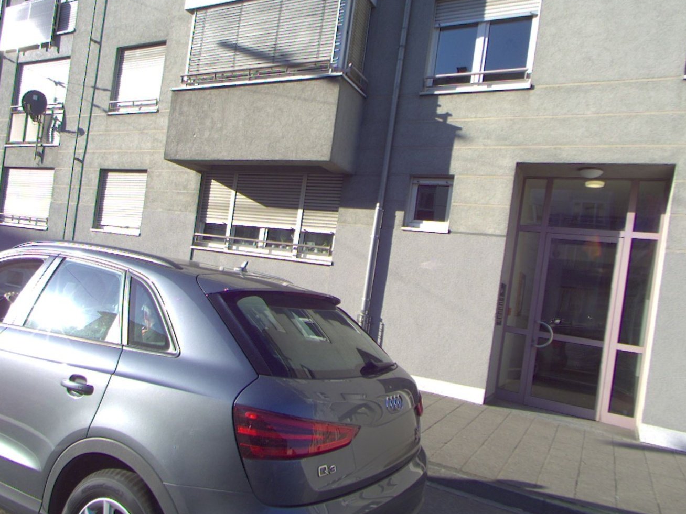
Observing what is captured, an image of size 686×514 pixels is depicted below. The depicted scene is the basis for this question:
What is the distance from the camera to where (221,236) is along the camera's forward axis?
9.76m

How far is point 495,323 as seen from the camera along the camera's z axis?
24.5 ft

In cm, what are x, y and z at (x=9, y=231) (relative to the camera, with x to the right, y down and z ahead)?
(-873, -64, 1297)

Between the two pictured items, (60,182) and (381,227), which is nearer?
(381,227)

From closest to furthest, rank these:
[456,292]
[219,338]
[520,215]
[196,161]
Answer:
[219,338]
[456,292]
[520,215]
[196,161]

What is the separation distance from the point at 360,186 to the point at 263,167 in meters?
2.02

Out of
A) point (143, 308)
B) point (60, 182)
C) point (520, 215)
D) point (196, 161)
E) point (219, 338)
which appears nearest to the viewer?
point (143, 308)

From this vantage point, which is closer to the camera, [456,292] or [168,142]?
[456,292]

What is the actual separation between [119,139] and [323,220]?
18.3ft

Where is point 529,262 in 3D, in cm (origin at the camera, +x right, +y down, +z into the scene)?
(356, 12, 1023)

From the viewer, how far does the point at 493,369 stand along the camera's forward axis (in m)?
7.65

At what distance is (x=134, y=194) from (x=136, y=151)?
2.90 ft

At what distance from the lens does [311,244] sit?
9.28 metres

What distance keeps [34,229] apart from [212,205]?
563cm

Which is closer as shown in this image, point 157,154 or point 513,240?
point 513,240

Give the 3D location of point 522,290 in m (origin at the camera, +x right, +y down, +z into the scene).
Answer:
(3.20, 0.58, 9.52)

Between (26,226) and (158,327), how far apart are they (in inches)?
490

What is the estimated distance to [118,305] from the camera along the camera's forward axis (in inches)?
103

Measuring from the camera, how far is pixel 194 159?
9121 mm

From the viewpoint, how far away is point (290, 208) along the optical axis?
9272 millimetres

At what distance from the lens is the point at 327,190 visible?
902 cm

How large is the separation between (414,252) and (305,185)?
2.38 meters

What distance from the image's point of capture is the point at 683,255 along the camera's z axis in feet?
21.6
